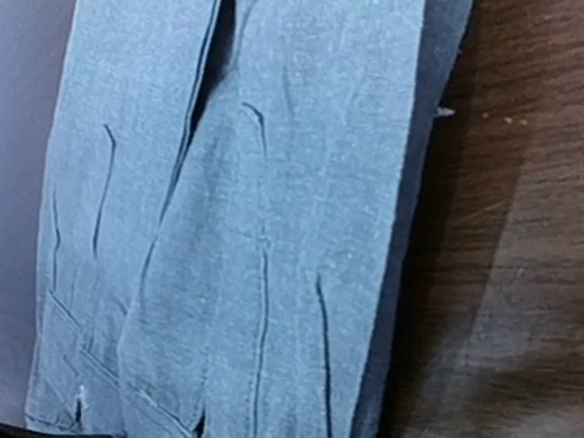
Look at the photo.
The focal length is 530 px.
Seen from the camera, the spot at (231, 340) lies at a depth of 5.5 inches.
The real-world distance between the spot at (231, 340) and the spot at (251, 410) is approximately 0.8 inches.
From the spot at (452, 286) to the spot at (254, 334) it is 2.1 inches.
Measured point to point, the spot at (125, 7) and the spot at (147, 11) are 1.2 inches apart.
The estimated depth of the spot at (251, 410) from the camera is 5.1 inches.
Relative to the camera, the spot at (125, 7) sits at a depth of 8.7 inches.
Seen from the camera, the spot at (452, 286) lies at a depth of 4.1 inches.
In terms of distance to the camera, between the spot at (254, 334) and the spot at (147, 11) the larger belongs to the spot at (147, 11).
